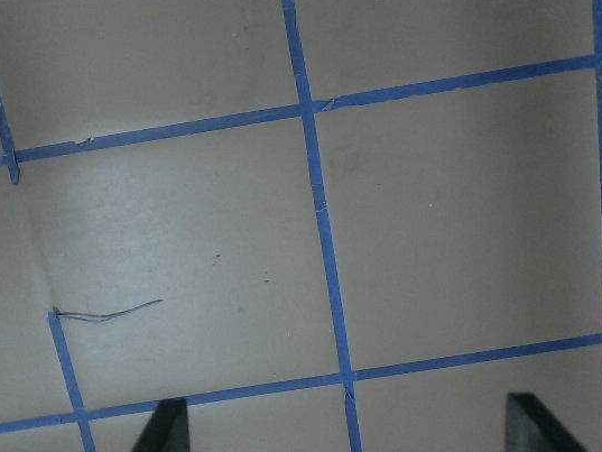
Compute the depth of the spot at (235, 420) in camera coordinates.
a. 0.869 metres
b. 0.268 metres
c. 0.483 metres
c. 0.483 metres
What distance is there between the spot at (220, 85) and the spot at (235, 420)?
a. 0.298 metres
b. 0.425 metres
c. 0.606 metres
a. 0.298 metres
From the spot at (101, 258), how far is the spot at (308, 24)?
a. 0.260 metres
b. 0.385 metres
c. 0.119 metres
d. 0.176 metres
a. 0.260 metres
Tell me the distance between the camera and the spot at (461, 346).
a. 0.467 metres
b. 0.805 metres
a. 0.467 metres
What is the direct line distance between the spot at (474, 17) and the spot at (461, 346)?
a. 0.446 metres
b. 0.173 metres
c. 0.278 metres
c. 0.278 metres
